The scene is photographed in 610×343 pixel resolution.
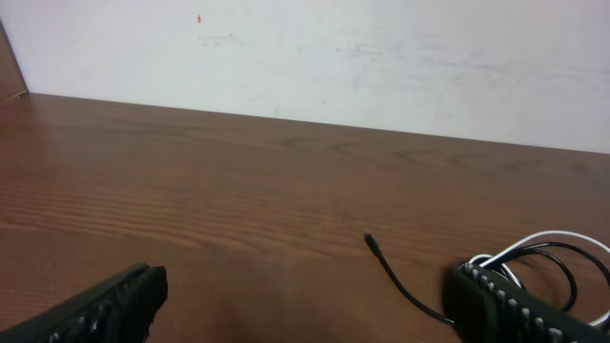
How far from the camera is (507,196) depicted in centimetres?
45.0

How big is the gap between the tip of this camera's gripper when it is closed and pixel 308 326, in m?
0.183

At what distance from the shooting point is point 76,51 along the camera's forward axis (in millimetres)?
535

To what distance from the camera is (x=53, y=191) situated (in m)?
0.358

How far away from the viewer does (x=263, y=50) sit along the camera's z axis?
1.698 ft

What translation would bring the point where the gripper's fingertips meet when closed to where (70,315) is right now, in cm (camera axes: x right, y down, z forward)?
(-4.8, -0.4, -3.3)

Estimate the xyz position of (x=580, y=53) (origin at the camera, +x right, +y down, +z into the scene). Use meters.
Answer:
(0.460, -0.199, 0.516)

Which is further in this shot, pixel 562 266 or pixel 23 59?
pixel 23 59

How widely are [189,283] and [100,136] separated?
13.15 inches

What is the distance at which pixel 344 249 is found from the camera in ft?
1.084

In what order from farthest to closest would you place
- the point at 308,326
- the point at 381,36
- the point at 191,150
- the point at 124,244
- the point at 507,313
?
1. the point at 381,36
2. the point at 191,150
3. the point at 124,244
4. the point at 308,326
5. the point at 507,313

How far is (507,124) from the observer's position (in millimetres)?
585

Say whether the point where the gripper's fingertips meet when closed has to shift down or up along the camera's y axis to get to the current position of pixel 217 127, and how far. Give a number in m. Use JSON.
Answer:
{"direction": "up", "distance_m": 0.112}

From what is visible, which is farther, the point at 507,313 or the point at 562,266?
the point at 562,266

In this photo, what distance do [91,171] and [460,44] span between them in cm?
58.6

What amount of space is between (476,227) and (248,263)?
0.919 feet

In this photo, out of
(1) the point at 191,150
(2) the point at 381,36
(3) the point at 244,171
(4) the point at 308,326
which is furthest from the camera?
(2) the point at 381,36

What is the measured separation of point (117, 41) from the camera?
520mm

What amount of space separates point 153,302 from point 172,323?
0.178 metres

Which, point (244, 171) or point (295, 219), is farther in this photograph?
point (244, 171)

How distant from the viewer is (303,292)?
280 mm

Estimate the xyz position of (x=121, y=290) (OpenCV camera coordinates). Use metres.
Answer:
(-0.048, 0.030, 0.079)

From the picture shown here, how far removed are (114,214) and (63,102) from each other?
37.4 centimetres

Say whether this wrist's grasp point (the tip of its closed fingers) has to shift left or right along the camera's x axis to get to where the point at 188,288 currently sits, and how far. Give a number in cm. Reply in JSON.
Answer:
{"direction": "left", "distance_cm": 10.4}

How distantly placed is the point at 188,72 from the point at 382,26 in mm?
339

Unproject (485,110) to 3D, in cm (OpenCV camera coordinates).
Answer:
(33.1, -11.3, 57.1)

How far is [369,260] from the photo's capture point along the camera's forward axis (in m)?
0.320
